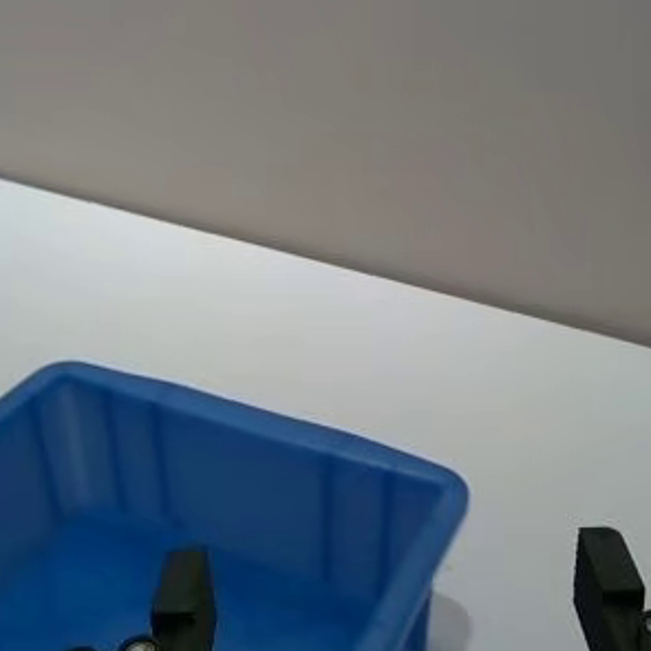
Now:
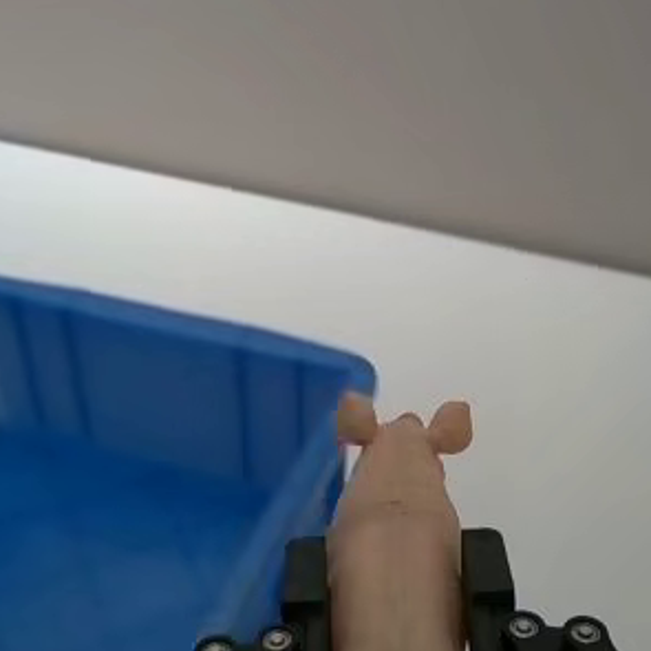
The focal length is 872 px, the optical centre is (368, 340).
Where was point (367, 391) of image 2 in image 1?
[460, 511]
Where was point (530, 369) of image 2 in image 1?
[618, 470]
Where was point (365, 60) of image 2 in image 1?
[456, 141]
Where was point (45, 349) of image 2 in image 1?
[132, 439]
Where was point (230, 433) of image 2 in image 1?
[313, 536]
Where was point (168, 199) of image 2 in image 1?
[252, 269]
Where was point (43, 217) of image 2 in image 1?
[129, 284]
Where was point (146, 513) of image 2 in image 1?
[225, 611]
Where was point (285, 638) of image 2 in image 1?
on the gripper
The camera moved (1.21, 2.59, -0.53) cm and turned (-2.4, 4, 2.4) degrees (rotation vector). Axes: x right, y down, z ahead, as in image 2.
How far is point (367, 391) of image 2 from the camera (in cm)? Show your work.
Match in image 1: (460, 511)
Lens distortion: small
Corrected for the turn = (460, 511) rotated by (2.4, -4, -2.4) degrees = (405, 470)
Disparity in y = 470 - 391 = 79 px
Pixels from centre = 470 - 340 = 130 px
Depth = (focal length * move down - pixels from centre * move ahead) / disparity = (872 * 2.59 - 130 * (-0.53)) / 79 = (2258.48 - (-68.9)) / 79 = 2327.38 / 79 = 29.5 cm
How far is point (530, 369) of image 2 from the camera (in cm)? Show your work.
Match in image 1: (618, 470)
Lens distortion: small
Corrected for the turn = (618, 470) rotated by (2.4, -4, -2.4) degrees = (557, 422)
Disparity in y = 422 - 369 = 53 px
Pixels from centre = 422 - 340 = 82 px
Depth = (focal length * move down - pixels from centre * move ahead) / disparity = (872 * 2.59 - 82 * (-0.53)) / 53 = (2258.48 - (-43.46)) / 53 = 2301.94 / 53 = 43.4 cm
